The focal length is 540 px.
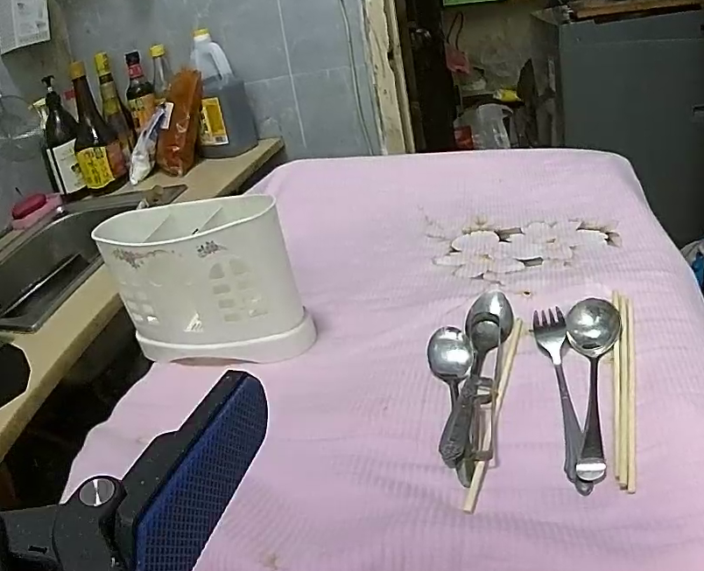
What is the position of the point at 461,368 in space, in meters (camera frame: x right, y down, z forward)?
(0.077, 0.061, 0.383)

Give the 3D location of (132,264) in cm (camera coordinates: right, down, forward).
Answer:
(-19.0, -1.3, 43.4)

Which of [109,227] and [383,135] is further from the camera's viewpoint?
[383,135]

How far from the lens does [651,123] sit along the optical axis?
118.1 centimetres

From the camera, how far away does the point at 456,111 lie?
6.179 ft

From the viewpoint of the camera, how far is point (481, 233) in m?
0.569

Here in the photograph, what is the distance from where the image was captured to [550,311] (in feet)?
1.376

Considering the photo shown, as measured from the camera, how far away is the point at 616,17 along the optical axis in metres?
1.074

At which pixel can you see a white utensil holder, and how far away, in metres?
(201, 277), 0.424 metres

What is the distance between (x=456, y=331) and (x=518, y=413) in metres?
0.087

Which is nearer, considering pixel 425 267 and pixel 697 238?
pixel 425 267

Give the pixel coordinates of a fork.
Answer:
[559,385]

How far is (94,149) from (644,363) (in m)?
0.995

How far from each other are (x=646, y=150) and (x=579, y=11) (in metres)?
0.415

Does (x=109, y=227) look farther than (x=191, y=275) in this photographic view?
Yes

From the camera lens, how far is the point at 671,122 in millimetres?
1167

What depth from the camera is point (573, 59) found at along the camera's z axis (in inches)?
44.83

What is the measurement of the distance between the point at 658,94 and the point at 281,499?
1308mm

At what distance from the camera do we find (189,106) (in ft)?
3.105
